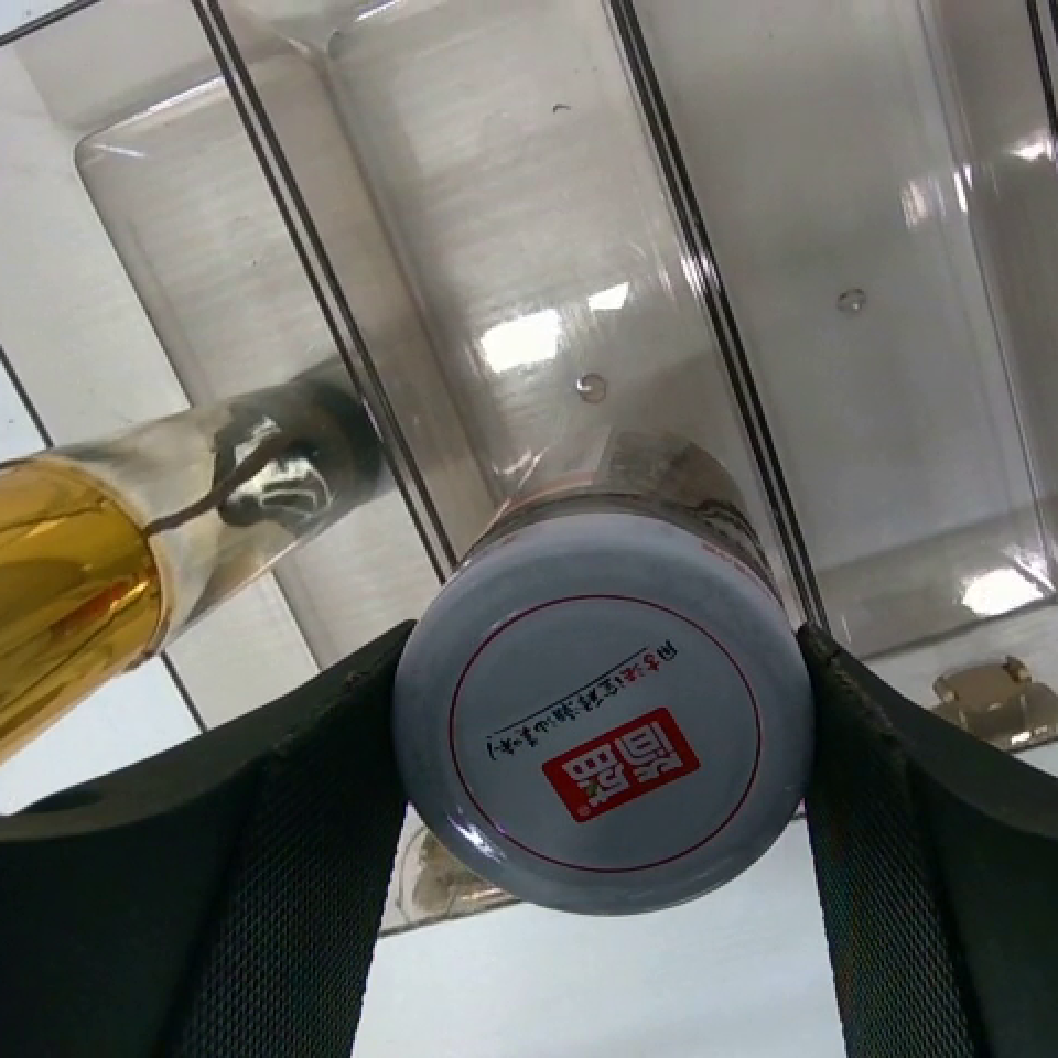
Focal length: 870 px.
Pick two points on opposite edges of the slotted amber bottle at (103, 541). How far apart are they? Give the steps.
Actual size ≈ 3.9 cm
Opposite edges: (38, 452), (173, 637)
Apparent size = sqrt((173 - 38)^2 + (637 - 452)^2) = 229 px
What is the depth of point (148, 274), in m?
0.248
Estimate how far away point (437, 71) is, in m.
0.231
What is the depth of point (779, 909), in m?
0.308
